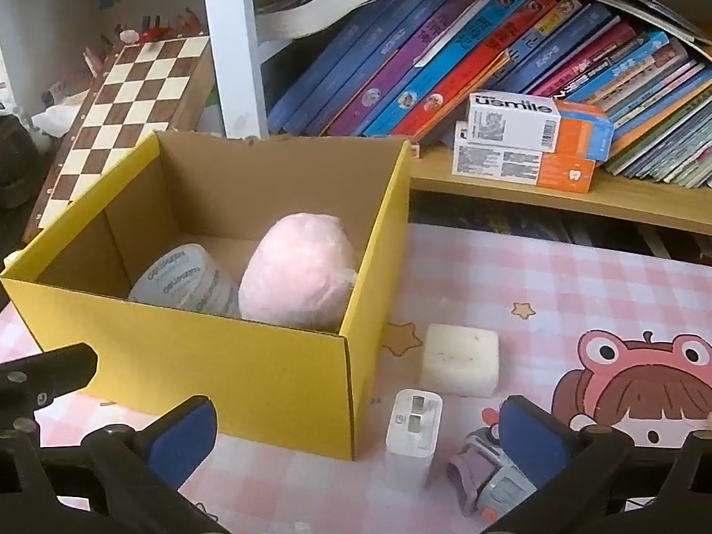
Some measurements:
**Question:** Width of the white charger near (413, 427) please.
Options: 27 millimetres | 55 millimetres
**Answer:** 27 millimetres

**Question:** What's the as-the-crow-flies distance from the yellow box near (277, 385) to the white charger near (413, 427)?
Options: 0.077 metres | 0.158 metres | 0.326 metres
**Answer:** 0.077 metres

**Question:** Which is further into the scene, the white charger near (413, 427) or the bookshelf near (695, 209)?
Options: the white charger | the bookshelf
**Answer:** the bookshelf

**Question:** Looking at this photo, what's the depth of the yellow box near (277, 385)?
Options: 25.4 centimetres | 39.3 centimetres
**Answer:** 25.4 centimetres

